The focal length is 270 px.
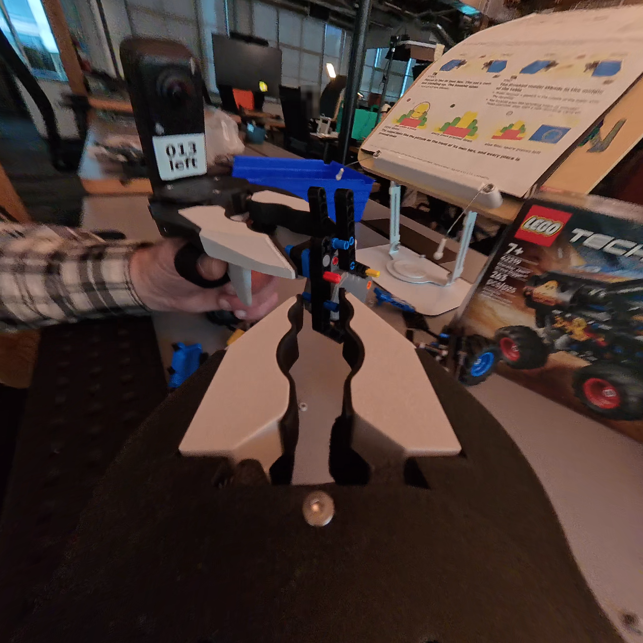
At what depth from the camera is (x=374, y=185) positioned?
295.4 centimetres

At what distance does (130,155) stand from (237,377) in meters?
0.79

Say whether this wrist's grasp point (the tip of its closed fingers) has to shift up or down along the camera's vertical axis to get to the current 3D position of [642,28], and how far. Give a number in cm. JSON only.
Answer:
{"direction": "up", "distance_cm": 32.1}

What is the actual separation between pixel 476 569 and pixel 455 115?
511 millimetres

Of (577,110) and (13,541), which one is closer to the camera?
(13,541)

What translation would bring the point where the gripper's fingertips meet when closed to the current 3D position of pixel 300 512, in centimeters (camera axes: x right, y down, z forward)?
(-0.4, 4.9, -10.4)

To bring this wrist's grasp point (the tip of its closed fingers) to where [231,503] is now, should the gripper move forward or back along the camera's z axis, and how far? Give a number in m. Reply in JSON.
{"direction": "back", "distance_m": 0.103}

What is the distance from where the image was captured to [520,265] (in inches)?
10.35

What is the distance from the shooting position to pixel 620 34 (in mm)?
317

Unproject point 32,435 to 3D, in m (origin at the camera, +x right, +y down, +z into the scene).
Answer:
(-0.211, 0.083, 0.197)

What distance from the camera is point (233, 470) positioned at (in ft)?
0.21

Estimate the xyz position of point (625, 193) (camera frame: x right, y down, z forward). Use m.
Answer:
(1.072, -0.450, 0.951)

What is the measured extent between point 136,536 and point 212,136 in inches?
41.94

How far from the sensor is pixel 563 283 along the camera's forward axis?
250mm

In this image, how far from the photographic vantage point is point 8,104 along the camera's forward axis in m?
4.09

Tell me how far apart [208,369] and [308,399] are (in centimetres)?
19.8

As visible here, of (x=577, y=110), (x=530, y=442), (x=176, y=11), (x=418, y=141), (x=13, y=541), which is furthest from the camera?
(x=176, y=11)

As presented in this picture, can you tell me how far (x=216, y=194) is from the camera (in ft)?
0.67

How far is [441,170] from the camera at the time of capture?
0.35 metres

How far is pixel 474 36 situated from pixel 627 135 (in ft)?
1.08

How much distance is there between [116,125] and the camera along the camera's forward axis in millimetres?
1290

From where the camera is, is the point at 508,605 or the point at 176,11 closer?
the point at 508,605

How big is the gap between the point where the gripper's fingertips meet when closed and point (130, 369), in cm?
20.8

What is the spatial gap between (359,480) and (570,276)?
0.849 ft

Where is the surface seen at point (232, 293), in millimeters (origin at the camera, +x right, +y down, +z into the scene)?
(-77, -25, 235)

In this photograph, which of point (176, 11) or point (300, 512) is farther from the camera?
point (176, 11)

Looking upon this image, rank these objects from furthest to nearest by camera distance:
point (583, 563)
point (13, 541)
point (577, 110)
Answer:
point (577, 110) → point (583, 563) → point (13, 541)
